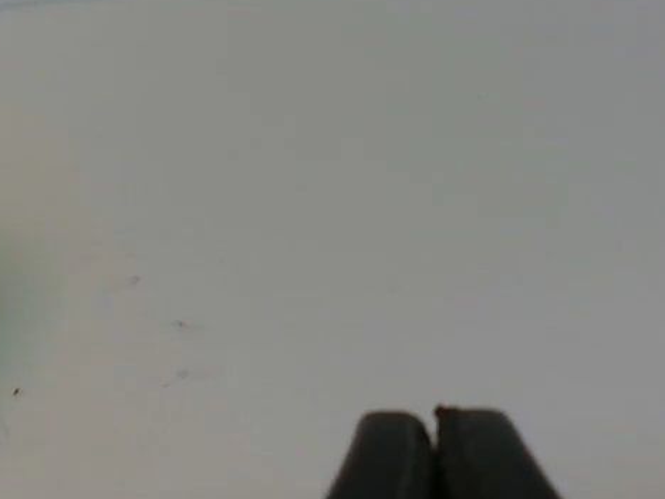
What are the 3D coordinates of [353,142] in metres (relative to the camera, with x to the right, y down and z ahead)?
(0.007, -0.038, 0.453)

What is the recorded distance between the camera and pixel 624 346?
1.154 feet

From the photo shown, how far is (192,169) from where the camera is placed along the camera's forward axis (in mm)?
456

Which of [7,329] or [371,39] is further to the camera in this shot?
[371,39]

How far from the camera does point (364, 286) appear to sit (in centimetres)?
39.0

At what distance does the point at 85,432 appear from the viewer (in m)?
0.360

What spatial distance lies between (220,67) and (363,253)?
143 mm

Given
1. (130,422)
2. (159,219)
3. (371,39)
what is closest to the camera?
(130,422)

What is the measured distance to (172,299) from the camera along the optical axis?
40.1cm

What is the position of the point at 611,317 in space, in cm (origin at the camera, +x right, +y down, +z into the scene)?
(7.9, 1.9, 36.2)

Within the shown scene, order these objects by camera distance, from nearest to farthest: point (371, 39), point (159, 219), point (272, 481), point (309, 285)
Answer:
1. point (272, 481)
2. point (309, 285)
3. point (159, 219)
4. point (371, 39)

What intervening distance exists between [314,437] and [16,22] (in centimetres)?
30.8

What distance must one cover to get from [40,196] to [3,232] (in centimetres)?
2.0

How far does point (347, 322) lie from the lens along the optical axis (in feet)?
1.244

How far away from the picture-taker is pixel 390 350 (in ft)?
1.201

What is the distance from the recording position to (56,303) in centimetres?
40.7

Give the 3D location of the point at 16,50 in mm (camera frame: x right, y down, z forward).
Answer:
(-134, -85, 552)

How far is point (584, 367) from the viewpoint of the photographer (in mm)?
348

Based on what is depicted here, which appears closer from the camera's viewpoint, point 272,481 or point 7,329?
point 272,481

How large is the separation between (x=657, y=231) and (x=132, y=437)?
16.6 centimetres

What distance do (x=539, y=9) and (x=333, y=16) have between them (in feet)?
0.281

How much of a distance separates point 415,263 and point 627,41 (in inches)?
5.80

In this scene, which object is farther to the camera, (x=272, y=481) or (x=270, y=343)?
(x=270, y=343)
